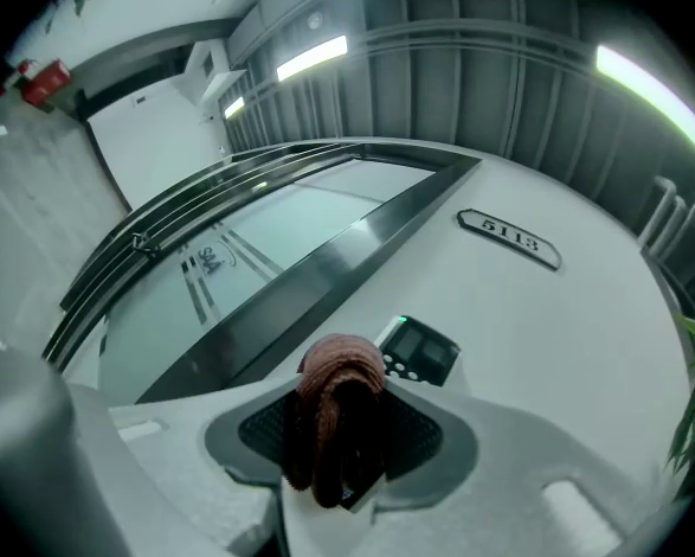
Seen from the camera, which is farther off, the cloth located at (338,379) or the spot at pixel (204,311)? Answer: The spot at pixel (204,311).
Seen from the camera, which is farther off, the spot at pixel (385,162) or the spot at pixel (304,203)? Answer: The spot at pixel (385,162).
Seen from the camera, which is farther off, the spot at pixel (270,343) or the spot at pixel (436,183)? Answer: The spot at pixel (436,183).
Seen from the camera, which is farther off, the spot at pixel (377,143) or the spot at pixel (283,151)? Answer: The spot at pixel (283,151).
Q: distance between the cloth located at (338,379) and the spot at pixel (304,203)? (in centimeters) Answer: Around 69.1 cm.
